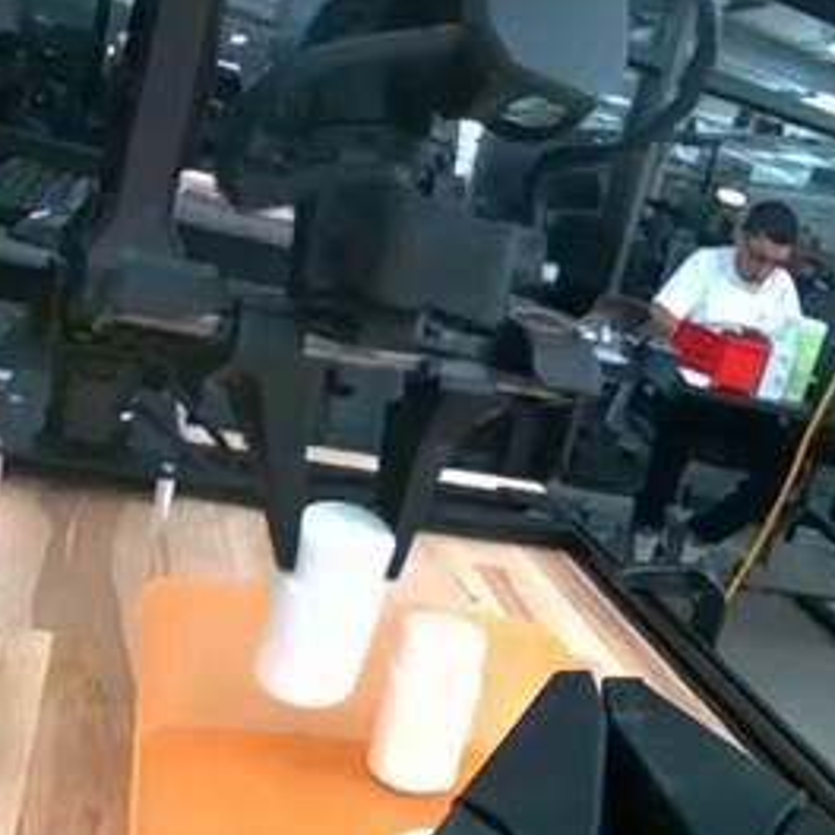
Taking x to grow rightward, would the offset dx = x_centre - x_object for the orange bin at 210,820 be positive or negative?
positive
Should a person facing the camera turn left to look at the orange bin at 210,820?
no
